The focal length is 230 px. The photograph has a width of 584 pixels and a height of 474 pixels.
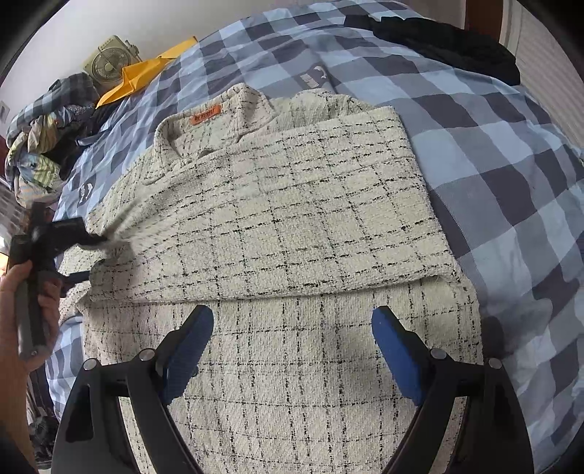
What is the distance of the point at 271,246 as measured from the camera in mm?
207

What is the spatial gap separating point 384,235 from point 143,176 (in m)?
0.37

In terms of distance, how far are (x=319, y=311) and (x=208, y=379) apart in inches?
5.12

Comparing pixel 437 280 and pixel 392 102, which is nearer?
pixel 437 280

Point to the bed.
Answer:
(510, 189)

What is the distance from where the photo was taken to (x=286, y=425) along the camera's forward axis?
0.15 metres

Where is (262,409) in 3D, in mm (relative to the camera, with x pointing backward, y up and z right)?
(-162, -144, -26)

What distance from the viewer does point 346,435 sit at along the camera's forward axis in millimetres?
137

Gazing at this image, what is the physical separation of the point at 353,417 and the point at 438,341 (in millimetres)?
96

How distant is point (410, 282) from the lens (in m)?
0.17

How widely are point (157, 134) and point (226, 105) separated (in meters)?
0.13

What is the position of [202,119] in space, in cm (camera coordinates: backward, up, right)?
(-31.4, 21.8, -15.1)

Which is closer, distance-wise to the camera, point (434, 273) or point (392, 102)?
point (434, 273)

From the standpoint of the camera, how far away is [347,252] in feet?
0.62

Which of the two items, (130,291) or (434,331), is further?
(130,291)

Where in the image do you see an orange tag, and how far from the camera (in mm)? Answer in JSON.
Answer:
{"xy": [207, 114], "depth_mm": 316}

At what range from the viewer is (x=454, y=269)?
15.4cm

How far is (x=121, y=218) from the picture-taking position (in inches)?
11.37

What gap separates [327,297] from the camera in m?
0.18
